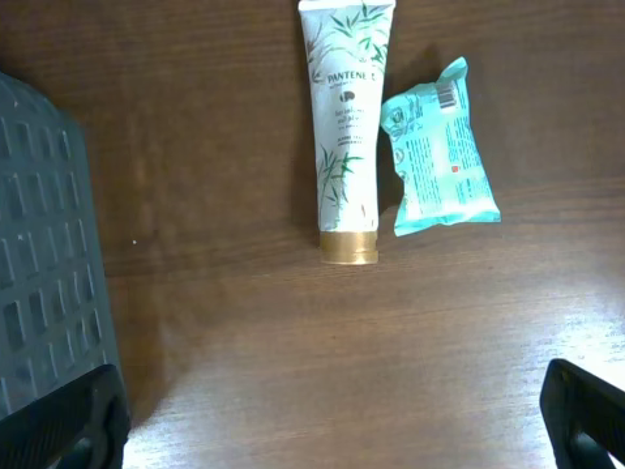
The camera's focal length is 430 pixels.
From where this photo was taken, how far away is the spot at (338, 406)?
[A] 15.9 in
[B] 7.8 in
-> A
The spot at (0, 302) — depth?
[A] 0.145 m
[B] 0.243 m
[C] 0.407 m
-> B
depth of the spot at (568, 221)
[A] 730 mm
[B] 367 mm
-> B
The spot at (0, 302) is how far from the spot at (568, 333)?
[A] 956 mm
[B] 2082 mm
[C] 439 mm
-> C
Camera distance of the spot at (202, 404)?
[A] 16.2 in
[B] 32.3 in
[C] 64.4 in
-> A
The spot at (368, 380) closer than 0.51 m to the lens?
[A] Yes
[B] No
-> A
